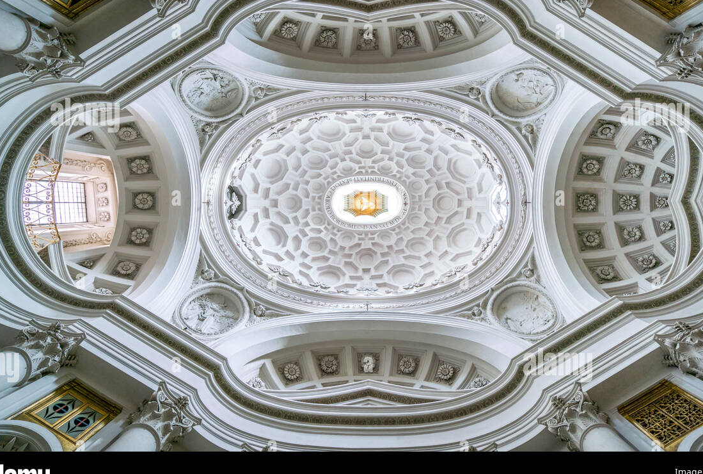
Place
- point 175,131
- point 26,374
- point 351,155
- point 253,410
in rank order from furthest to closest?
point 351,155, point 175,131, point 253,410, point 26,374

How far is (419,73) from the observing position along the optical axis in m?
18.5

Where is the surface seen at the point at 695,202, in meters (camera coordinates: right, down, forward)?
(11.43, -1.14, 15.86)

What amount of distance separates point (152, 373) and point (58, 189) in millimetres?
11727

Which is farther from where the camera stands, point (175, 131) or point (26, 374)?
point (175, 131)

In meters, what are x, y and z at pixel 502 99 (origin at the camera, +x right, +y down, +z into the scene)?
(5.97, -5.42, 19.06)

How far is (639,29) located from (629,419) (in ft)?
31.0

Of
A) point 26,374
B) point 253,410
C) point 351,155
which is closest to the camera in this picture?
point 26,374

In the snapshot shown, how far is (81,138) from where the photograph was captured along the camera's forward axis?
18.8 meters

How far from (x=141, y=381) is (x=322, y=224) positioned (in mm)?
15030

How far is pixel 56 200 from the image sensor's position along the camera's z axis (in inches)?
814

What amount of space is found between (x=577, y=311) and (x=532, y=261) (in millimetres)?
3087

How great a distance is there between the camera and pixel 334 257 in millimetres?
26620

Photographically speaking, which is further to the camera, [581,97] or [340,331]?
[340,331]

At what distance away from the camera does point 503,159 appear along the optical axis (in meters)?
20.0

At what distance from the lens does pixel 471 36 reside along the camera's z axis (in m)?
17.7

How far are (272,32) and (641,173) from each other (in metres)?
15.1

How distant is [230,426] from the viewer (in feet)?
47.6

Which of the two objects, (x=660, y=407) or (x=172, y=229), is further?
(x=172, y=229)

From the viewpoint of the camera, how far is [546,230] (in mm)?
19135

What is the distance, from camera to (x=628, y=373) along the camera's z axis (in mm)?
12673

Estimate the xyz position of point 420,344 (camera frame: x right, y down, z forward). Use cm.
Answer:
(292, 450, 2061)

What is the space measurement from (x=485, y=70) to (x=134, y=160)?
45.6ft
